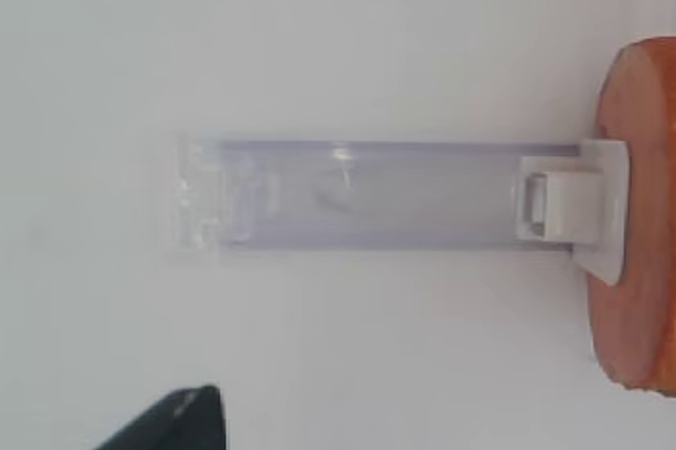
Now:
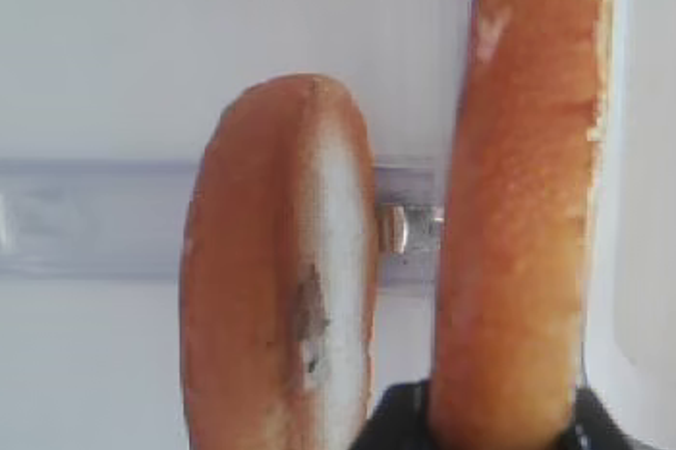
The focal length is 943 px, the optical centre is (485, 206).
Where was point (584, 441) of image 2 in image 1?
on the gripper
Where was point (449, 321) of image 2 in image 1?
moved
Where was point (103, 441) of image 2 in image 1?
[368, 404]
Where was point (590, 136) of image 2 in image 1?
moved
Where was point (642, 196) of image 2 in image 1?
out of view
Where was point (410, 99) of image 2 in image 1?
hidden
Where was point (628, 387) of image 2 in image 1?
out of view
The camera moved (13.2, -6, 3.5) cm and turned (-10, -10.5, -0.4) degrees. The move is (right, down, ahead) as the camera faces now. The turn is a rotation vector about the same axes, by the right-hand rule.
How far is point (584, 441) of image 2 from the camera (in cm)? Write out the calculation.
In image 1: it moves with the camera, so can't triangulate
Estimated depth ≈ 10.0 cm
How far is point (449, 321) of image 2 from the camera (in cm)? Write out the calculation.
In image 1: it moved, so can't triangulate
Estimated depth ≈ 9.7 cm
